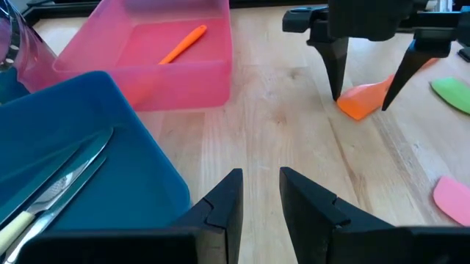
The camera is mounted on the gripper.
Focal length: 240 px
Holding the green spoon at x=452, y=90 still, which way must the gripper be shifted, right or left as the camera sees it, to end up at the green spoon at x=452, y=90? Right
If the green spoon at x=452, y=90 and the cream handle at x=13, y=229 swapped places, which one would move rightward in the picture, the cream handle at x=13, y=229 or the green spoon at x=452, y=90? The cream handle
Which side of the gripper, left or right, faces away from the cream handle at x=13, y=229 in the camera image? Right
